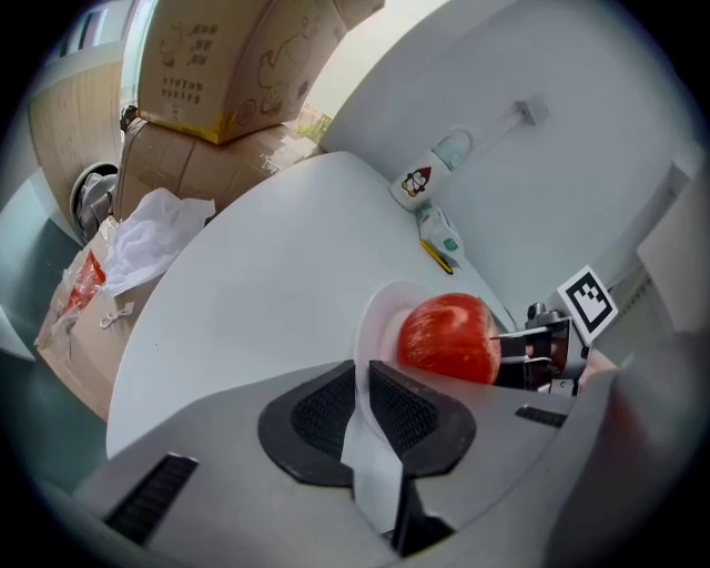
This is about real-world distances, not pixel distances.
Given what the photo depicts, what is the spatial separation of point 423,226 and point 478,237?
1.471 ft

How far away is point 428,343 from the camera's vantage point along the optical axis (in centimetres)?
11.4

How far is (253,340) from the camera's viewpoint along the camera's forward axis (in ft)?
0.292

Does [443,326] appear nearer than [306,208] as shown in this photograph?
Yes

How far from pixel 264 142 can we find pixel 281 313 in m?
0.360

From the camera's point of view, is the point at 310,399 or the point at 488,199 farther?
the point at 488,199

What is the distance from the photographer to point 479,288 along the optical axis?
468 millimetres

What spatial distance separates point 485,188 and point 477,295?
1.181 feet

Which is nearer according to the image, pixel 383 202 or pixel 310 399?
pixel 310 399

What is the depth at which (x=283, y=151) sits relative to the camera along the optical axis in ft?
0.906

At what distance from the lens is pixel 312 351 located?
107 millimetres

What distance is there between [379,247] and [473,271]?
0.486 m

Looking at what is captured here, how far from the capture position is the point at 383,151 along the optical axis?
1.275 ft

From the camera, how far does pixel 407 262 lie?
24.1cm

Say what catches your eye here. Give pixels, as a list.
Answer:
- white plate (377, 323)

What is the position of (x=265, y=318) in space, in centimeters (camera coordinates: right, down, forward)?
(-5.9, 2.4, 9.9)

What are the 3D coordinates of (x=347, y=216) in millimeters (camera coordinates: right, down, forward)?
(-12, -83, 205)

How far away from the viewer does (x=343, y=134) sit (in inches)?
14.16
